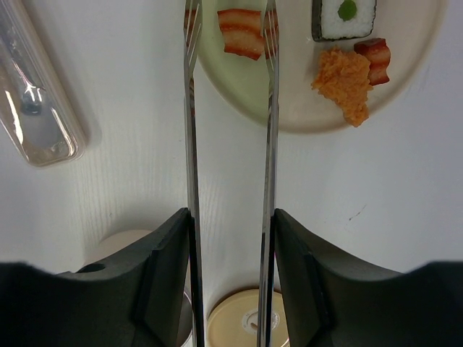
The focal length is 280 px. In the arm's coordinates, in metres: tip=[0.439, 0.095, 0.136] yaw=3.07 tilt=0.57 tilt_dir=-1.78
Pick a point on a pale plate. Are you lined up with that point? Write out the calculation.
Pale plate: at (289, 108)
Spot straight below the gripper: (221, 157)
Gap right in the image: about 0.062 m
Gap up in the image: about 0.044 m
Image right, in the arm's axes = (cos(yaw), sin(yaw)) = (cos(3.07), sin(3.07)) = (-0.997, 0.072)
Image up, in the arm's axes = (-sin(yaw), cos(yaw)) = (-0.072, -0.997)
Move = gap right * image right + gap up * image up = 0.062 * (-0.997, 0.072) + 0.044 * (-0.072, -0.997) = (-0.065, -0.039) m
Goal = tip + move = (0.439, 0.095) + (-0.065, -0.039) = (0.374, 0.056) m
Distance to move = sqrt((-0.065)^2 + (-0.039)^2) = 0.076 m
Lined up (within 0.02 m)? 0.076 >= 0.02, so no
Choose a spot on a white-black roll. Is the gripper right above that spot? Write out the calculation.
White-black roll: at (344, 18)
Spot straight below the gripper: (221, 157)
Gap right in the image: about 0.092 m
Gap up in the image: about 0.111 m
Image right, in the arm's axes = (cos(yaw), sin(yaw)) = (cos(3.07), sin(3.07)) = (-0.997, 0.072)
Image up, in the arm's axes = (-sin(yaw), cos(yaw)) = (-0.072, -0.997)
Move = gap right * image right + gap up * image up = 0.092 * (-0.997, 0.072) + 0.111 * (-0.072, -0.997) = (-0.100, -0.104) m
Goal = tip + move = (0.439, 0.095) + (-0.100, -0.104) = (0.339, -0.009) m
Distance to move = sqrt((-0.100)^2 + (-0.104)^2) = 0.144 m
Lined up (within 0.02 m)? 0.144 >= 0.02, so no
